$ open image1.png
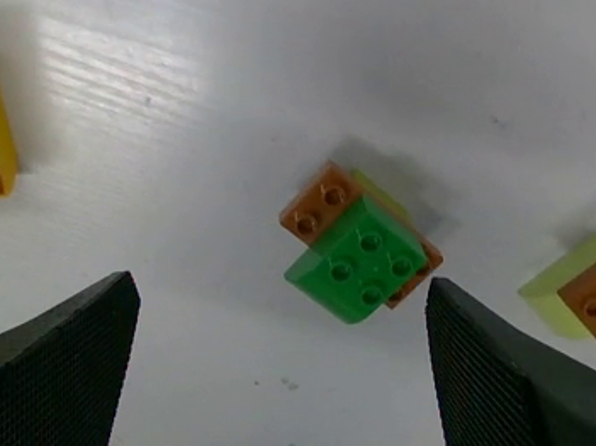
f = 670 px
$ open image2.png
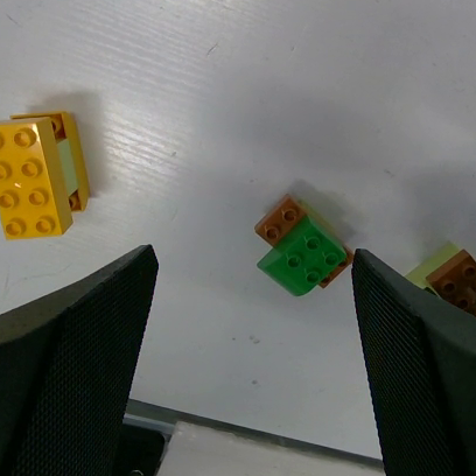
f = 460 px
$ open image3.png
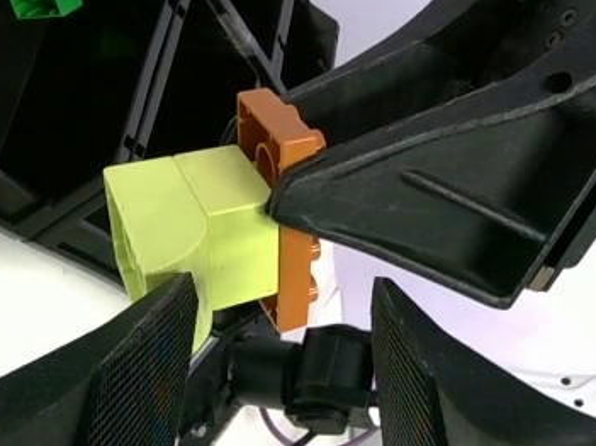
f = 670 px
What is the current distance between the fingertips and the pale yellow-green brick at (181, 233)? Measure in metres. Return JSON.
{"result_m": 0.029}

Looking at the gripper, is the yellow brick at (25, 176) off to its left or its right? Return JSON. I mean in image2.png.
{"result": "left"}

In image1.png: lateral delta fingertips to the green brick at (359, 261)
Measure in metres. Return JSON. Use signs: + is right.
{"right_m": 0.025}

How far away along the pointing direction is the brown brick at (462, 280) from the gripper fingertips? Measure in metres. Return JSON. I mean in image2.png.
{"result_m": 0.067}

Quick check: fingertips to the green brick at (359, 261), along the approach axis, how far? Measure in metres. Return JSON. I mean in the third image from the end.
{"result_m": 0.063}

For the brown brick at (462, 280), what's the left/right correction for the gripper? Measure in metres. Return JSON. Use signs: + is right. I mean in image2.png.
{"right_m": 0.129}

